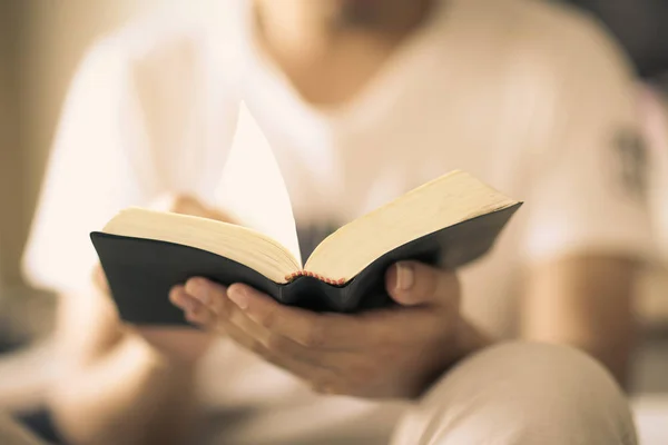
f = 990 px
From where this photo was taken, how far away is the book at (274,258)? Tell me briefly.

About 49.6 centimeters from the camera.

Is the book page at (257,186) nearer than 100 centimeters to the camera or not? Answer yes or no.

yes

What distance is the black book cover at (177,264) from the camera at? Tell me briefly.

It's about 52.4 centimeters away.

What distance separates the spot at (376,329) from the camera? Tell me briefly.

Looks like 55.0 centimeters.

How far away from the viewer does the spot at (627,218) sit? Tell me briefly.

Roughly 79.1 centimeters from the viewpoint.

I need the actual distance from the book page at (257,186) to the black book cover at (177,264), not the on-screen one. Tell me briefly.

Best guess: 5.9 centimeters.

